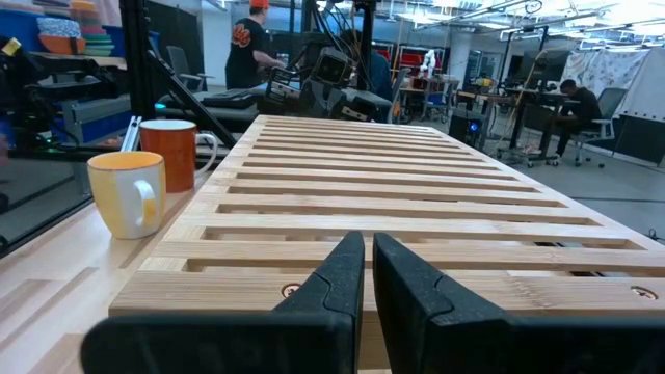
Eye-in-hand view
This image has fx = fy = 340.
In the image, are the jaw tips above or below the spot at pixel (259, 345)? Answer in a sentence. In the image, the jaw tips are above the spot at pixel (259, 345).
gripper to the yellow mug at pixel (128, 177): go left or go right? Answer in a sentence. To reach the yellow mug at pixel (128, 177), the hand has to go left.
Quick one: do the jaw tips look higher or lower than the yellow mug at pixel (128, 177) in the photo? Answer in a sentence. The jaw tips are lower in the photo.
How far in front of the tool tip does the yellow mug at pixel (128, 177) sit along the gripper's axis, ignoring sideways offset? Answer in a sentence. In the pointing direction, the distance still to close between the jaws and the yellow mug at pixel (128, 177) is 30.0 centimeters.
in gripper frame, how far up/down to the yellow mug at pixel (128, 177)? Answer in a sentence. The up/down move of the end effector in its own frame that lines it up with the yellow mug at pixel (128, 177) is 7.8 centimeters down.
